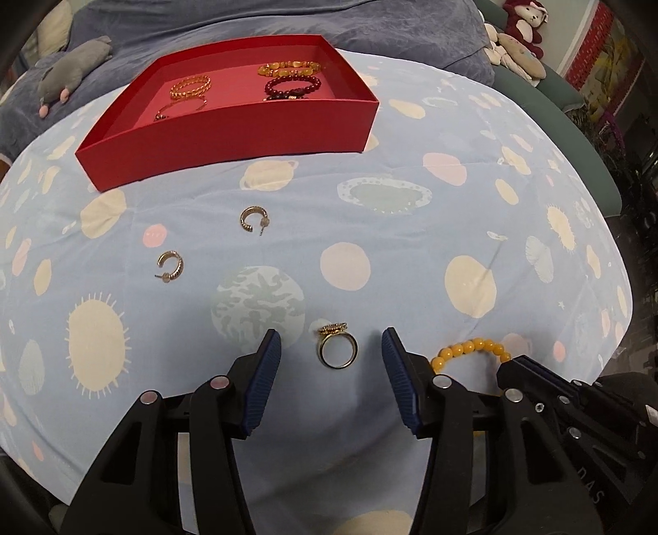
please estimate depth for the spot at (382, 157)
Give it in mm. 195 mm.
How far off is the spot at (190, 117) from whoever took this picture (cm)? 12.7 cm or so.
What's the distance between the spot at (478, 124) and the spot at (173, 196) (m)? About 0.370 m apart.
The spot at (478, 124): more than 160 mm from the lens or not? yes
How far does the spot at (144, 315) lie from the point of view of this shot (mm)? 118 mm.
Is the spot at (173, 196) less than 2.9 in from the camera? no
